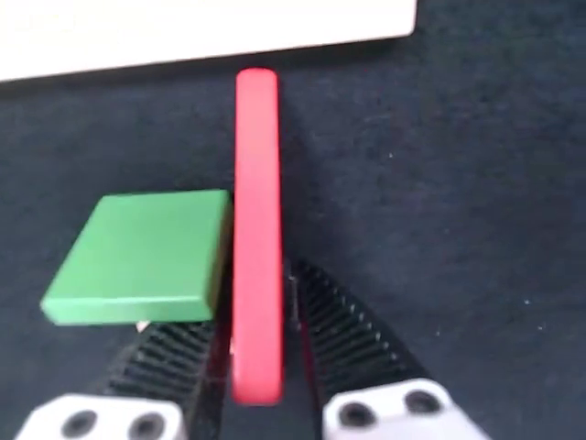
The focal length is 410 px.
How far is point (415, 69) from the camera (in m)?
0.093
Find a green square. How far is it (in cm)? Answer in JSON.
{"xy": [137, 257], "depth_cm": 9.3}
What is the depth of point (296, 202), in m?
0.110
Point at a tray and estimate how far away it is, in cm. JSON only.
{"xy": [201, 27], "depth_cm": 8.6}
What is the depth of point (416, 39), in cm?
9.0
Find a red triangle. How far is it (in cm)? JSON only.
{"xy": [256, 229], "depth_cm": 9.2}
